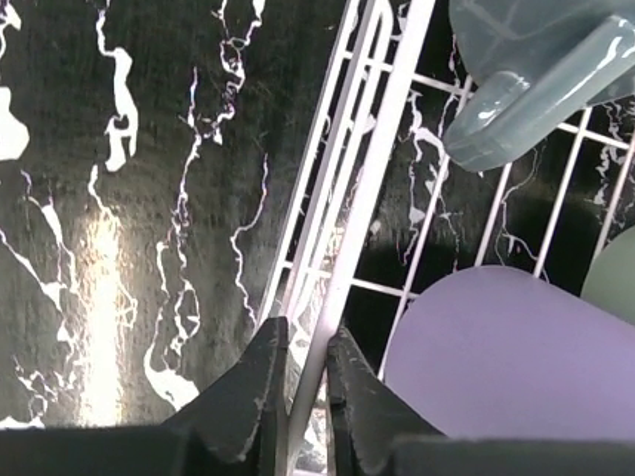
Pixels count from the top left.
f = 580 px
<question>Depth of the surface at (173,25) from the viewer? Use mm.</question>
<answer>255 mm.</answer>
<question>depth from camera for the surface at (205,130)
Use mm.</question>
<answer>Estimated at 261 mm.</answer>
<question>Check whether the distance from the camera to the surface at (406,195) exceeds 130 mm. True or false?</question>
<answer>true</answer>
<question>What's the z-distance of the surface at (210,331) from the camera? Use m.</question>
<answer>Roughly 0.270 m.</answer>
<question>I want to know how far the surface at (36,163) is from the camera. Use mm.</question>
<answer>I'd say 251 mm.</answer>
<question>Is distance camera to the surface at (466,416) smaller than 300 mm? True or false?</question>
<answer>true</answer>
